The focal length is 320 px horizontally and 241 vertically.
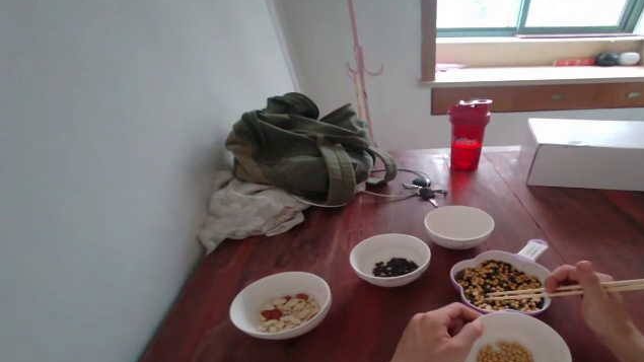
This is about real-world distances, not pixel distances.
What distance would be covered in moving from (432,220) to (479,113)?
39.3 cm

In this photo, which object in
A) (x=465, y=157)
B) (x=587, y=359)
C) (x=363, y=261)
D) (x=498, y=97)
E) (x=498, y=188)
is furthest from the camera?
(x=498, y=97)

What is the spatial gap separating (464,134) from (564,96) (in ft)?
5.359

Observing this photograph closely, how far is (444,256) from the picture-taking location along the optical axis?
50.4 centimetres

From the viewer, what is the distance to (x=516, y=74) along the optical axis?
1.851 metres

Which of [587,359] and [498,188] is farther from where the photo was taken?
[498,188]

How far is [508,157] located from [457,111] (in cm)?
26.2

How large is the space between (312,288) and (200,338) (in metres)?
0.161

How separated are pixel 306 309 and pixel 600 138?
72.3 centimetres

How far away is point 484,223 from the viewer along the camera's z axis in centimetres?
48.3

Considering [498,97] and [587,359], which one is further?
[498,97]

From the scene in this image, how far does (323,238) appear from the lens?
0.602 meters

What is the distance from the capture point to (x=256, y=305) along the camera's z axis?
0.442 metres

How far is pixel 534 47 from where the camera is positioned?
1986 millimetres

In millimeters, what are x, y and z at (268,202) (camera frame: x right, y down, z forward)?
(-96, 56, 652)

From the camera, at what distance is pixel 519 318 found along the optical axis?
0.987 feet

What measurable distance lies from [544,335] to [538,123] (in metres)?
0.681

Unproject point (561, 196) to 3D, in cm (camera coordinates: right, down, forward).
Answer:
(51.1, 2.6, 60.7)

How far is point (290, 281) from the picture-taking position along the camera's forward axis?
0.458 meters

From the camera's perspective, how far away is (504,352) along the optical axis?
293 millimetres

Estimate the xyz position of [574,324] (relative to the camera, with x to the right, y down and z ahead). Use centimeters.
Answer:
(32.3, 24.4, 31.5)

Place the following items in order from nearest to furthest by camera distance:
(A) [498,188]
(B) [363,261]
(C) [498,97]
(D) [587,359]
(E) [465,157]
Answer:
(D) [587,359] → (B) [363,261] → (A) [498,188] → (E) [465,157] → (C) [498,97]
